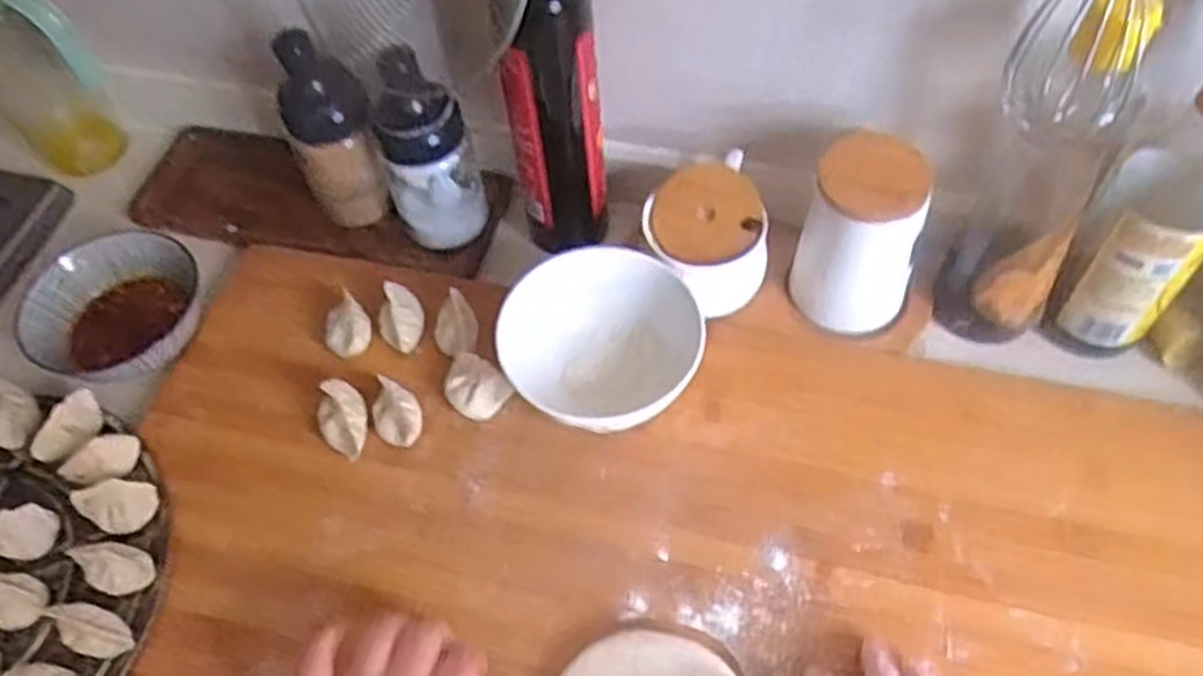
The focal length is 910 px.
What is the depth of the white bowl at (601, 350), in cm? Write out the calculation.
Edges: (494, 338), (707, 338)
Physical span ≈ 13.2 cm
Span in pixels = 707 - 494 = 213 px
Distance from the camera = focal length × physical span / span in pixels = 910 × 13.2 / 213 = 56.4 cm
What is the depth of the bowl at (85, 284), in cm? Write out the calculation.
Edges: (15, 310), (200, 310)
Physical span ≈ 12.7 cm
Span in pixels = 200 - 15 = 185 px
Distance from the camera = focal length × physical span / span in pixels = 910 × 12.7 / 185 = 62.5 cm
